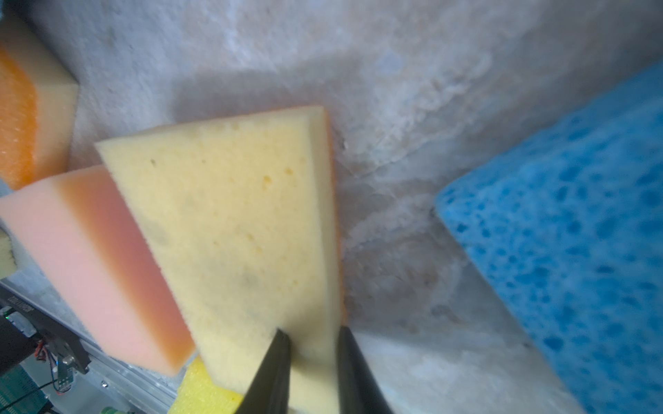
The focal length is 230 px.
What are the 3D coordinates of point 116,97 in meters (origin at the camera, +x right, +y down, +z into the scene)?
(-0.081, -0.042, 0.096)

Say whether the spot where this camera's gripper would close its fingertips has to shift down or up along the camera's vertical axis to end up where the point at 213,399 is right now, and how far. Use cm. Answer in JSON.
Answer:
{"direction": "down", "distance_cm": 5.6}

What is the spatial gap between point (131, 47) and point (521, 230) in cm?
12.9

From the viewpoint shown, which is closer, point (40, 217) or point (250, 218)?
point (250, 218)

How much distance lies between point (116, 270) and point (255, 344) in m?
0.067

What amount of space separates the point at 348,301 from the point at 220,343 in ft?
0.187

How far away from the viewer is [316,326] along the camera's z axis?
0.075 meters

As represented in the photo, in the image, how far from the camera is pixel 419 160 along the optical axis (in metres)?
0.064

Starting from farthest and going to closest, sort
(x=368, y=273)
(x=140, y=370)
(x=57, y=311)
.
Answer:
(x=57, y=311)
(x=140, y=370)
(x=368, y=273)

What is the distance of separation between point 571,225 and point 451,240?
0.026 metres

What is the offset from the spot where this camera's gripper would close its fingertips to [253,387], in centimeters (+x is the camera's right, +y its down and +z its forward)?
(-1.5, -0.4, -3.0)

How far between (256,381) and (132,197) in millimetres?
67

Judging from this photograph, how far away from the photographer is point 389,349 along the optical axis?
0.319 ft

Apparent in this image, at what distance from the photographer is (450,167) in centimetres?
6.2

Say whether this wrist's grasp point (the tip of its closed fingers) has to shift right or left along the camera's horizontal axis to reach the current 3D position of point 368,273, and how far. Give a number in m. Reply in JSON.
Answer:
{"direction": "right", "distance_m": 0.021}

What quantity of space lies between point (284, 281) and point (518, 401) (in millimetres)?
95

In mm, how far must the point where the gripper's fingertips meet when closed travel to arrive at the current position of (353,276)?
31

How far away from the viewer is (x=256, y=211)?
0.209ft

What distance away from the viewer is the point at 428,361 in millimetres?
92

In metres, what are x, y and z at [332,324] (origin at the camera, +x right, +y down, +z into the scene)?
(0.006, 0.035, 0.074)

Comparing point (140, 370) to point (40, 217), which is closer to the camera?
point (40, 217)

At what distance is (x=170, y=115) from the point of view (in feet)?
0.294

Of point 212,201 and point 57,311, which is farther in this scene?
point 57,311

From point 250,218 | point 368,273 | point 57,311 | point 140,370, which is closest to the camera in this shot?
point 250,218

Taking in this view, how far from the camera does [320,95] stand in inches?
2.64

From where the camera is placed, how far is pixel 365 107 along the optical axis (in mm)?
64

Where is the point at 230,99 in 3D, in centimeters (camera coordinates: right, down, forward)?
(-2.8, -3.4, 7.8)
